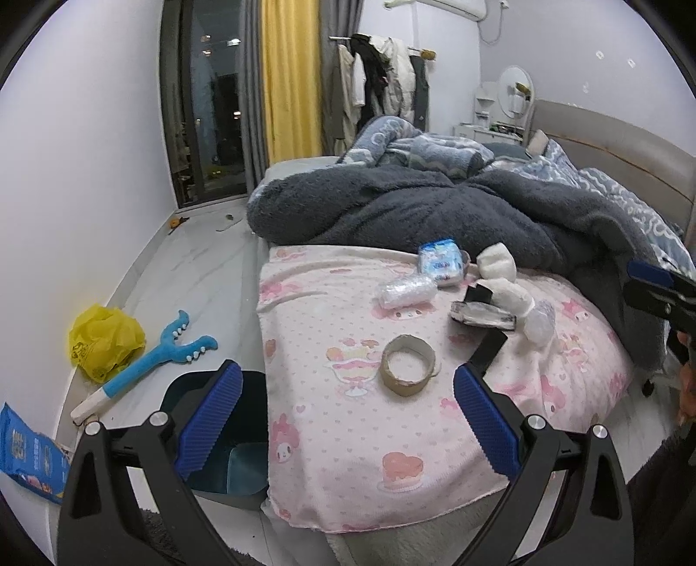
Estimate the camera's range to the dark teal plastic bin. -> Approximately 525 millimeters.
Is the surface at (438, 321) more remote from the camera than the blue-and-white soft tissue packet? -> nope
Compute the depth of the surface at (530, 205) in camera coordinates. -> The surface at (530, 205) sits about 385 millimeters away.
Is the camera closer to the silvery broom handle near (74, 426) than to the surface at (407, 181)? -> I'd need a view that shows the silvery broom handle, and this one doesn't.
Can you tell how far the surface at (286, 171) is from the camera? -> I'd say 1030 millimeters.
